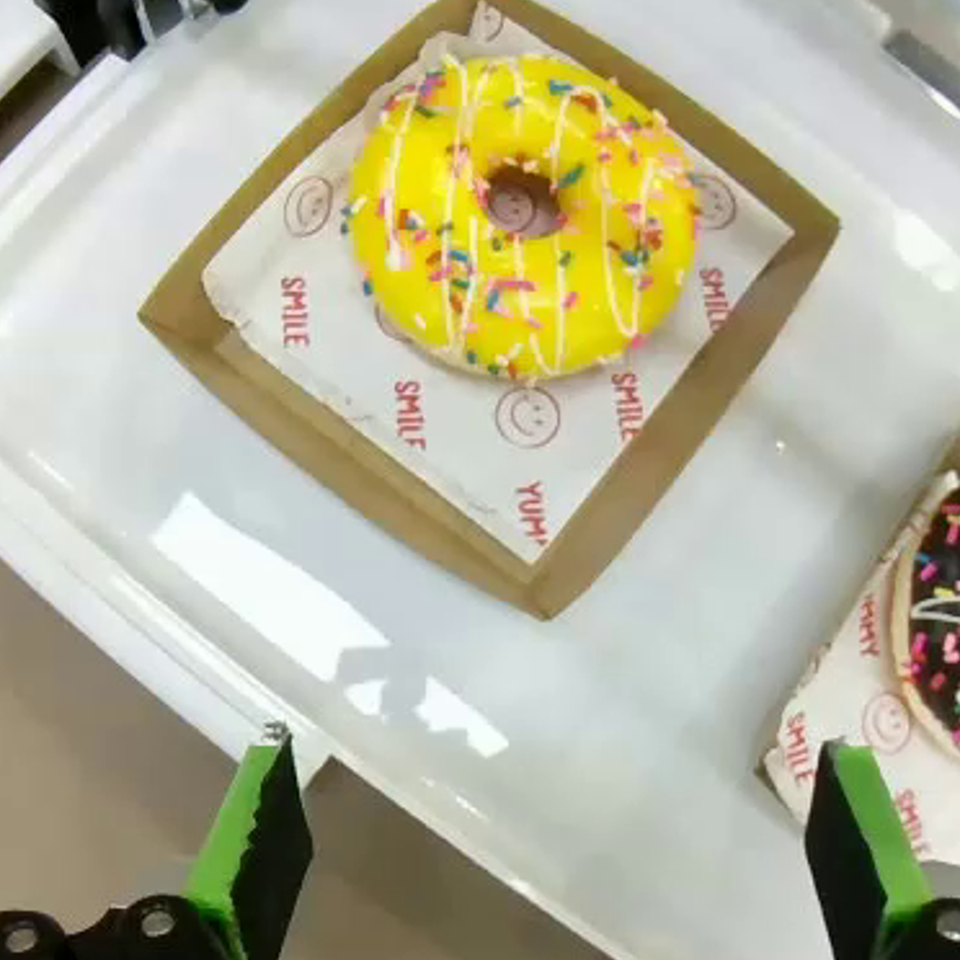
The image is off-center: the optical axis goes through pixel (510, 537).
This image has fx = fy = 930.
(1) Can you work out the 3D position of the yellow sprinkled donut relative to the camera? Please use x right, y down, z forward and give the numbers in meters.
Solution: 0.004, -0.086, 0.238
